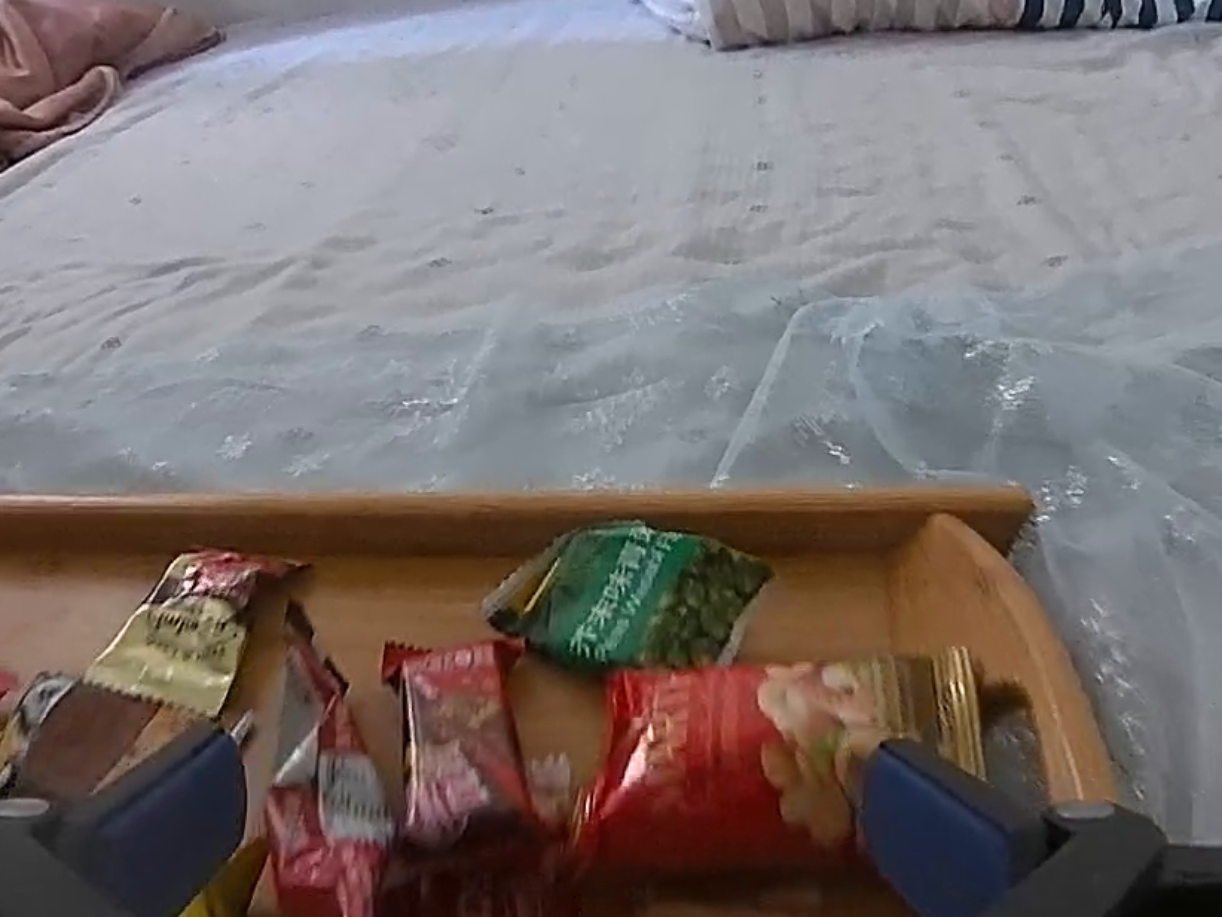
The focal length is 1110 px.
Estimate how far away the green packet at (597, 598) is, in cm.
28.7
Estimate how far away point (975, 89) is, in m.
0.761
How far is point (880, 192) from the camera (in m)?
0.582
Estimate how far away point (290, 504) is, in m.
0.330
